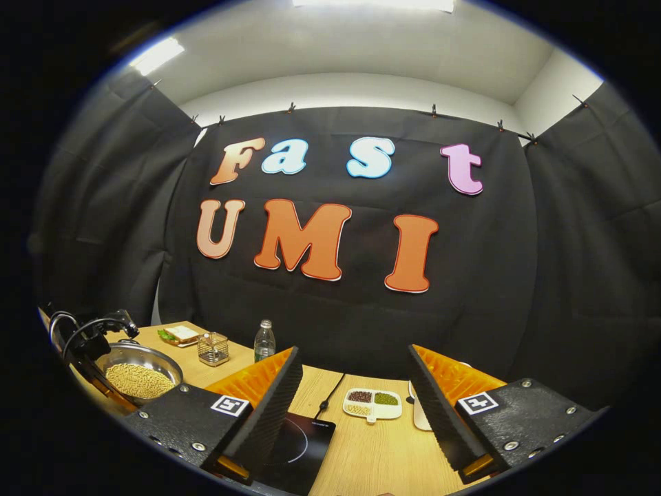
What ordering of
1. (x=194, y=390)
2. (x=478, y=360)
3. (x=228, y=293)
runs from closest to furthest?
(x=194, y=390) → (x=478, y=360) → (x=228, y=293)

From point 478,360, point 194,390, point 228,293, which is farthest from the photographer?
point 228,293

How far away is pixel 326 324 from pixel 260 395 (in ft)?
2.161

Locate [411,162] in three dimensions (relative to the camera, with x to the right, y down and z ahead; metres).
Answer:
(0.265, -0.337, 0.686)

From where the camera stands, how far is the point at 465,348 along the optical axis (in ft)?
1.921

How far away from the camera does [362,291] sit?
684mm

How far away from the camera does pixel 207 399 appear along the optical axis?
0.187ft

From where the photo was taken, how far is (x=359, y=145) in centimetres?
73.1

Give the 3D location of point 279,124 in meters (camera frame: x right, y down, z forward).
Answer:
(-0.231, -0.625, 0.850)

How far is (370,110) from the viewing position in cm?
75.1

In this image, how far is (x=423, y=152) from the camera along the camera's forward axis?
68.4 centimetres

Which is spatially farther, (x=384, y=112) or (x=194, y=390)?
(x=384, y=112)

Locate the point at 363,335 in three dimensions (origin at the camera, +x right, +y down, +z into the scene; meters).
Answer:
(0.105, 0.315, 0.668)

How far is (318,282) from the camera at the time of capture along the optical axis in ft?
2.365

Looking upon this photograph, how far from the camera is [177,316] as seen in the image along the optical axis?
2.791 feet

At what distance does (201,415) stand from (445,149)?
899 mm

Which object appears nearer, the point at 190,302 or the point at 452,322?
the point at 452,322

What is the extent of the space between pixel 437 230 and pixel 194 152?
1.238 metres

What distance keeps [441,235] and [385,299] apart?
0.940 ft

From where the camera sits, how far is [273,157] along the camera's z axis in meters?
0.829

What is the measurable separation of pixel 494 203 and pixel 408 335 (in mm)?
590

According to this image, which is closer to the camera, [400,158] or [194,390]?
[194,390]

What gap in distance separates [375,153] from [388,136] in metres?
0.106
